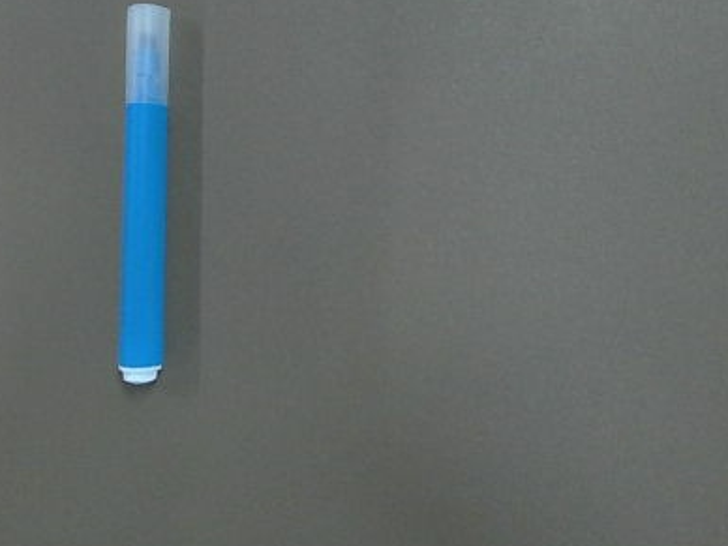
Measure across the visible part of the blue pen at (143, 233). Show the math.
True span: about 13.4 cm
Edge pixels: (140, 383), (149, 5)
Span in pixels = sqrt((149 - 140)^2 + (383 - 5)^2) = 378 px
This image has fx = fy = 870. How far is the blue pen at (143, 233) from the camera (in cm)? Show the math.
Depth = focal length * true span / span in pixels = 870 * 13.4 / 378 = 30.8 cm
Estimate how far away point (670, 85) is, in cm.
29.6
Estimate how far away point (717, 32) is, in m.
0.29
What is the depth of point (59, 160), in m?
0.32
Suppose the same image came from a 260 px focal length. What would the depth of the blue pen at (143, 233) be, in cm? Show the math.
Depth = focal length * true span / span in pixels = 260 * 13.4 / 378 = 9.2 cm
